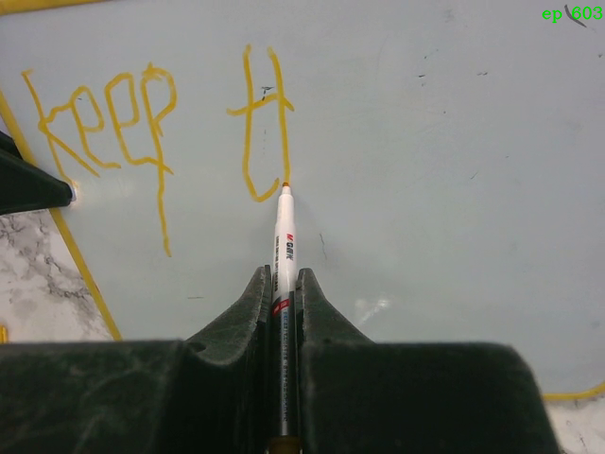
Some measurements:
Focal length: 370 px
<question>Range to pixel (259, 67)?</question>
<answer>From the viewpoint of this photo, pixel (259, 67) is 6.5 inches away.</answer>
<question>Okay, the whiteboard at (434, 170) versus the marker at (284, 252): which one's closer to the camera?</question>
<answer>Between the whiteboard at (434, 170) and the marker at (284, 252), the one more in the foreground is the marker.</answer>
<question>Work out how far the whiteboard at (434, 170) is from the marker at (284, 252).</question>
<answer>The actual distance between the whiteboard at (434, 170) and the marker at (284, 252) is close to 3.3 inches.</answer>
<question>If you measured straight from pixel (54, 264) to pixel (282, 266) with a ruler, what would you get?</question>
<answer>The direct distance between pixel (54, 264) and pixel (282, 266) works out to 15.1 inches.</answer>
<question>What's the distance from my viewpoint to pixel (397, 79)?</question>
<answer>Seen from the camera, pixel (397, 79) lies at a depth of 6.3 inches.</answer>
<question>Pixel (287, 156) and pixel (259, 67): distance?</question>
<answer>Pixel (259, 67) lies at a distance from pixel (287, 156) of about 1.7 inches.</answer>
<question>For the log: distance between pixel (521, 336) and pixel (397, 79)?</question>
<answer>From pixel (521, 336) to pixel (397, 79) it is 6.9 inches.</answer>
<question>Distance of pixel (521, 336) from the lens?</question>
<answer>The depth of pixel (521, 336) is 9.0 inches.</answer>
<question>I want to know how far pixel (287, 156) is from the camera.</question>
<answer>Pixel (287, 156) has a depth from the camera of 7.2 inches.</answer>
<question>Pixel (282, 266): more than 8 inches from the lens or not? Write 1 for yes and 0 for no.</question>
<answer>0</answer>
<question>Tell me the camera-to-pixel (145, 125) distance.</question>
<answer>In this image, the depth of pixel (145, 125) is roughly 7.2 inches.</answer>
